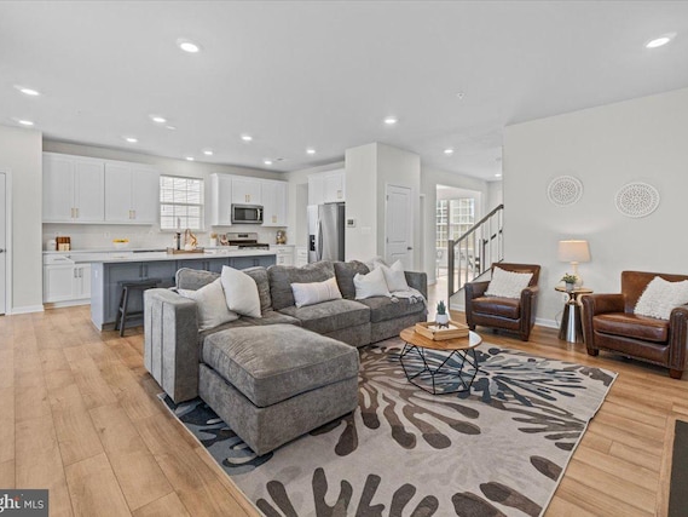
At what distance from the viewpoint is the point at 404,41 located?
9.49ft

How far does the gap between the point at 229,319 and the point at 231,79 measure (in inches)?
93.2

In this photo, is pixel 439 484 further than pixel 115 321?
No

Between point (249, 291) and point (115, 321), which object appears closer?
point (249, 291)

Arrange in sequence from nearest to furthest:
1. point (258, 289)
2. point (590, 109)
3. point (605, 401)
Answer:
point (605, 401) < point (258, 289) < point (590, 109)

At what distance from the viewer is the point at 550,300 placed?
4.78 m

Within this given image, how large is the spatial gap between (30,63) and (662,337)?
605cm

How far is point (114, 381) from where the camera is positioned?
9.79ft

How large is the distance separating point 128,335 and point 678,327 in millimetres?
5433

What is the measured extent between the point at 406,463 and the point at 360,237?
4686 millimetres

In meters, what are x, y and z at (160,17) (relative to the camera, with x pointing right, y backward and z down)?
(-1.30, -2.63, -1.71)

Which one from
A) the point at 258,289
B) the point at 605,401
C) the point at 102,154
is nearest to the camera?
the point at 605,401

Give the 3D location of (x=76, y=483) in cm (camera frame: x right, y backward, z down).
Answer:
(-128, -179, 108)

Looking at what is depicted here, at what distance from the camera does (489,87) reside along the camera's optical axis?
3755 mm

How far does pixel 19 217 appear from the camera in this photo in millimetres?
5454

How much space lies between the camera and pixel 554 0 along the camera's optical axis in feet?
7.74

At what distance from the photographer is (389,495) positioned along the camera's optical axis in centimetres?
167

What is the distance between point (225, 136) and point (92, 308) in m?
3.06

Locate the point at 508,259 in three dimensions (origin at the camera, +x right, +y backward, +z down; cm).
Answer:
(235, -518, 2)

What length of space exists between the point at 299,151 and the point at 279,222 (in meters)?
2.44

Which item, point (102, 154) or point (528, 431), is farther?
point (102, 154)

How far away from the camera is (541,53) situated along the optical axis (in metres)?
3.04

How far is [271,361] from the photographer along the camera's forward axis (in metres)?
2.07
